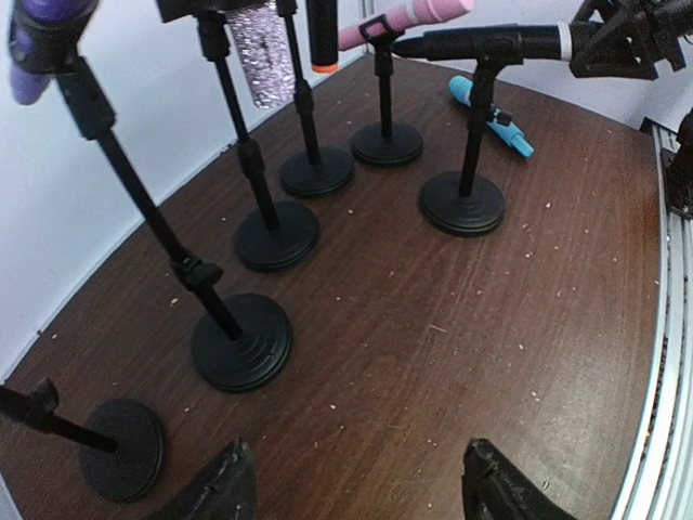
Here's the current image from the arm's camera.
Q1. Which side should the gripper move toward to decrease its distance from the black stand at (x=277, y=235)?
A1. left

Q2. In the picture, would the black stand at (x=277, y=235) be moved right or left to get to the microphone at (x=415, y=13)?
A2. right

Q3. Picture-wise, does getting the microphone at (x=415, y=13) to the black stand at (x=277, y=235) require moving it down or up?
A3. down

